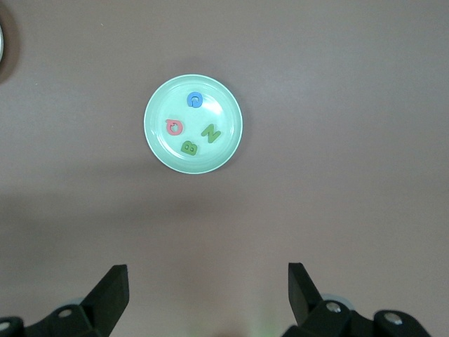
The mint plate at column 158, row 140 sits 0.563 m from the camera.
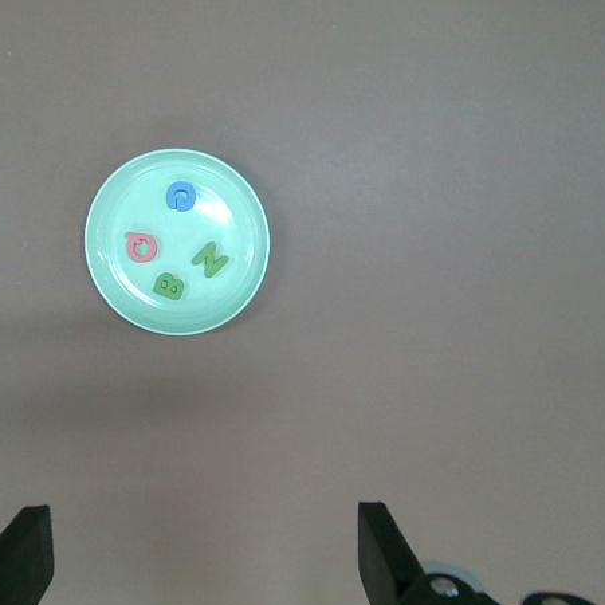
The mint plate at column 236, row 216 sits 0.569 m from the camera.
